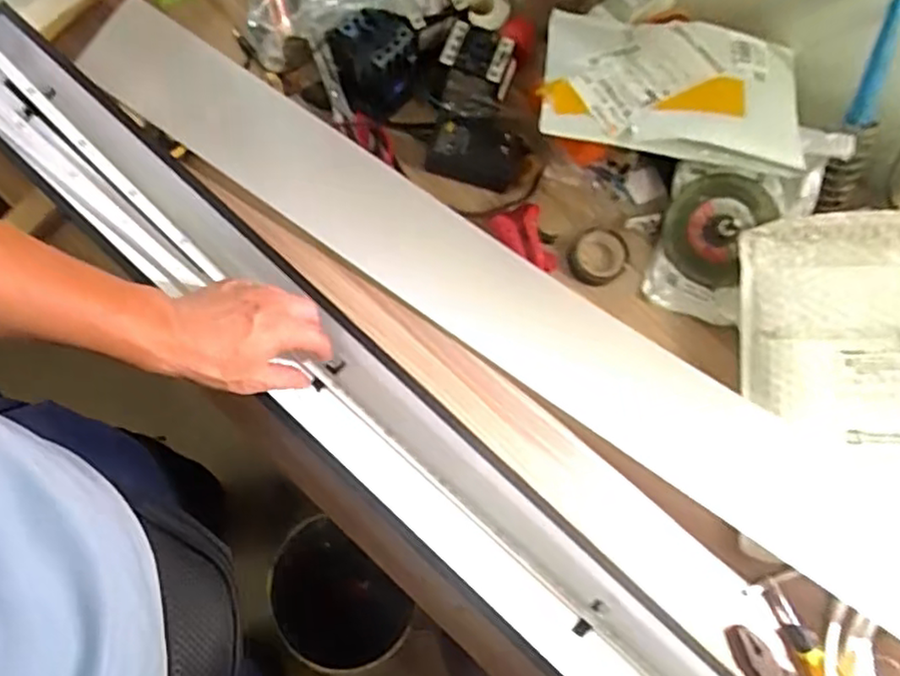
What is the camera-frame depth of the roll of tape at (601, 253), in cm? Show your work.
Edges: (564, 257), (630, 257)
Real span across the view ≈ 6.2 cm
Apparent span = 630 - 564 = 66 px
Focal length ≈ 670 px
Distance = focal length × real span / apparent span = 670 × 6.2 / 66 = 62.9 cm
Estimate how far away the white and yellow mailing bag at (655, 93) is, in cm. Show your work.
Edges: (543, 76), (798, 111)
Real span across the view ≈ 23.5 cm
Apparent span = √((798 - 543)² + (111 - 76)²) = 257 px
Distance = focal length × real span / apparent span = 670 × 23.5 / 257 = 61.3 cm
